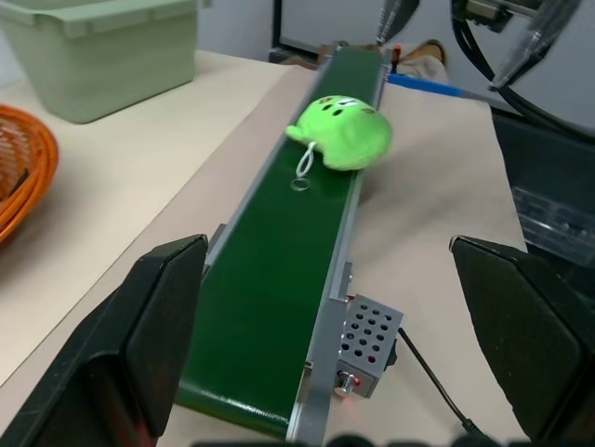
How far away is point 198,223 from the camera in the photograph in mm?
377

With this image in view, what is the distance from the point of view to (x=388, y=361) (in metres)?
0.247

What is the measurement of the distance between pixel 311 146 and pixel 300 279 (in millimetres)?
151

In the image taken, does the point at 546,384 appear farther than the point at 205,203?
No

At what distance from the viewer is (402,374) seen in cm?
26.2

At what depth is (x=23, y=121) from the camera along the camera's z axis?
0.368 metres

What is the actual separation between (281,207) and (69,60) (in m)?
0.360

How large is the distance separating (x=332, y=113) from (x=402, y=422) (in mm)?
257

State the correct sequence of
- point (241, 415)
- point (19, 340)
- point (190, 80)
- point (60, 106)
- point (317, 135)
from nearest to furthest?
point (241, 415) < point (19, 340) < point (317, 135) < point (60, 106) < point (190, 80)

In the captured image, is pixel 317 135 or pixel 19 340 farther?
pixel 317 135

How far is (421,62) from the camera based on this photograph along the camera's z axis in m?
1.289

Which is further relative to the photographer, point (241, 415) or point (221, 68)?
point (221, 68)

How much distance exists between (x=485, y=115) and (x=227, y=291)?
59.5cm

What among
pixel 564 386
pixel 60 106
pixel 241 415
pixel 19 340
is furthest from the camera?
pixel 60 106

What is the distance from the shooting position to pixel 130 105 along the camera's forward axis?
0.567m

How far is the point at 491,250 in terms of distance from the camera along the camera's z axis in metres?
0.084

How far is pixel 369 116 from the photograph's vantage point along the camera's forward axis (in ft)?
1.105

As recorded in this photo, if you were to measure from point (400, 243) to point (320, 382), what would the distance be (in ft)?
0.673

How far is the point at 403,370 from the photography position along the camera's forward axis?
0.264 meters

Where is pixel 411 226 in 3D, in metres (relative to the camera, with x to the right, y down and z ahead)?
(0.119, 0.002, 0.385)

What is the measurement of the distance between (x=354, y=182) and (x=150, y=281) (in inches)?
11.23

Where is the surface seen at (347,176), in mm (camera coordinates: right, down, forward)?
(47, -46, 345)

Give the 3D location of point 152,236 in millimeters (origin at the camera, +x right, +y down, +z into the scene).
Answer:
(-142, 11, 358)
